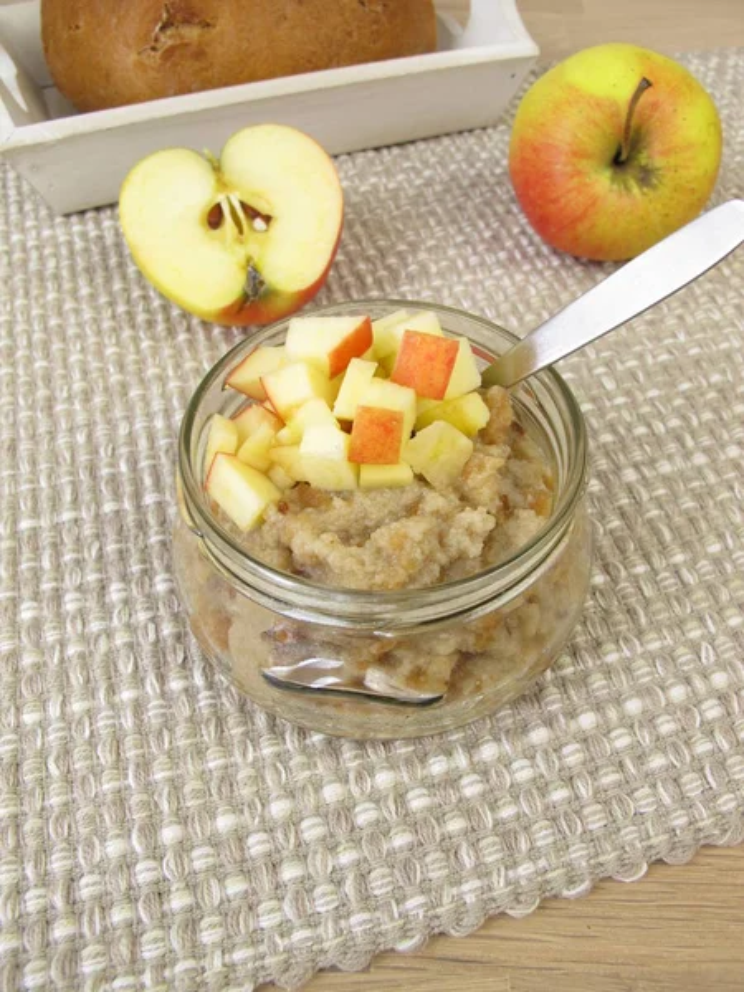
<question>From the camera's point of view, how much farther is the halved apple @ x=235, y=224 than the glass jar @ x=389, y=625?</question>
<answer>approx. 147mm</answer>
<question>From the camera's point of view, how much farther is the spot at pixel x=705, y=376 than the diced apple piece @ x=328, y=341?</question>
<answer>approx. 96mm</answer>
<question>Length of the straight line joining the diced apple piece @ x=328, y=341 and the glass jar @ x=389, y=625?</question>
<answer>approx. 87mm</answer>
